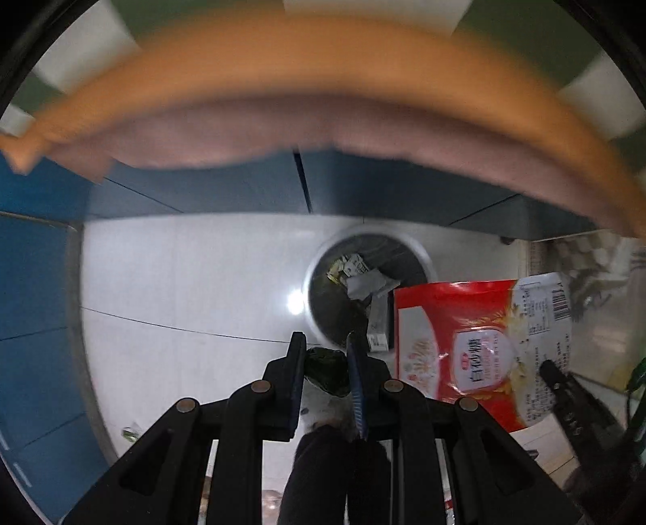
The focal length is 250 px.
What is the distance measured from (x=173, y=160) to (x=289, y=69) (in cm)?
15.0

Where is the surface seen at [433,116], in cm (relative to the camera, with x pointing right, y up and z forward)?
(5.8, 8.4, 10.3)

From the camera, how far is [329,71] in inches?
3.21

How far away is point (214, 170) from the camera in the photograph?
0.295 m

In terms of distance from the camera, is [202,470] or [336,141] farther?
[336,141]

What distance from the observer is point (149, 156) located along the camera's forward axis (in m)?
0.159

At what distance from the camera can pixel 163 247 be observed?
27.19 inches

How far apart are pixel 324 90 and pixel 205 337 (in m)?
0.759

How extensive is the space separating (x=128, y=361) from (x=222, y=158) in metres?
0.938

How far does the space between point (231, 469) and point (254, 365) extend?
71.6 centimetres

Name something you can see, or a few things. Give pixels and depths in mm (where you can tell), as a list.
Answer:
- round grey trash bin [420,253]
- orange-edged tabletop [306,93]: 97 mm
- dark green crumpled wrapper [326,369]: 116 mm

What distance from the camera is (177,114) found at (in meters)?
0.105

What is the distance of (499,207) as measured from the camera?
0.352m

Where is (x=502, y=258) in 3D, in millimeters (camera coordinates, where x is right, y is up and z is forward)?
(625, 56, 709)

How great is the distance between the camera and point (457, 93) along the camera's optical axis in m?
0.081

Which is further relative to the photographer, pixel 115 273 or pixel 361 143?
pixel 115 273

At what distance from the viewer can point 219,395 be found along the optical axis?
2.265 feet

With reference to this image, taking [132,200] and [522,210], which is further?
[132,200]
